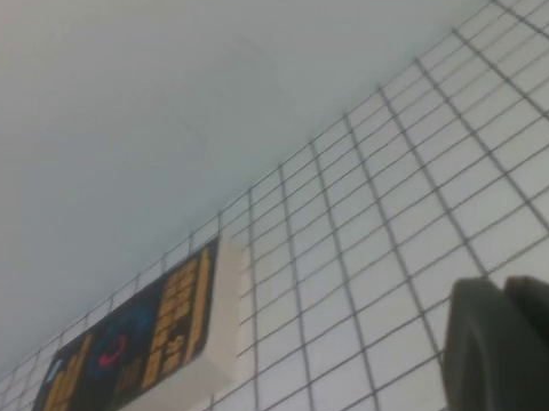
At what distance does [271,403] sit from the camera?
50.6 centimetres

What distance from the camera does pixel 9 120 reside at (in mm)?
755

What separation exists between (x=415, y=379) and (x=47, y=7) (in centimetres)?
51.3

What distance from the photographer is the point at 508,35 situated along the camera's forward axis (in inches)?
25.83

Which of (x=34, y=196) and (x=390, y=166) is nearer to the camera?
(x=390, y=166)

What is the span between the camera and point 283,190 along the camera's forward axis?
757 millimetres

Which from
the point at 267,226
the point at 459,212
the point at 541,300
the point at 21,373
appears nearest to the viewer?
the point at 541,300

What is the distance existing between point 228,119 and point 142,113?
9.6cm

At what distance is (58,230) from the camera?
0.833m

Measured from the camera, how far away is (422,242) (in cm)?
51.8

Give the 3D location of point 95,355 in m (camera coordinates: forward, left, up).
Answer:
(0.705, 0.184, -0.155)

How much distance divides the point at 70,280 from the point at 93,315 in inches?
2.13

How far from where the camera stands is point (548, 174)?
479 millimetres

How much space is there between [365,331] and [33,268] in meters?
0.521

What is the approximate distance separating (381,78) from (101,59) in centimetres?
30.3

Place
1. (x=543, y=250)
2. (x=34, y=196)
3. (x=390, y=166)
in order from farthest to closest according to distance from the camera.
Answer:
(x=34, y=196) → (x=390, y=166) → (x=543, y=250)

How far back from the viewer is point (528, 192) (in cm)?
47.8

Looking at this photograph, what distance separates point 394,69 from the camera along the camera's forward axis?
2.491 feet

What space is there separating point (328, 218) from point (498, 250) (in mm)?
204

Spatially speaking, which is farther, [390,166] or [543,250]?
[390,166]

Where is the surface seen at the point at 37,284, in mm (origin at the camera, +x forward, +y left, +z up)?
(874, 304, -102)

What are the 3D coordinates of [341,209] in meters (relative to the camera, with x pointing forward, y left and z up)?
(0.637, -0.061, -0.004)

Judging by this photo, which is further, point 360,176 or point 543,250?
point 360,176
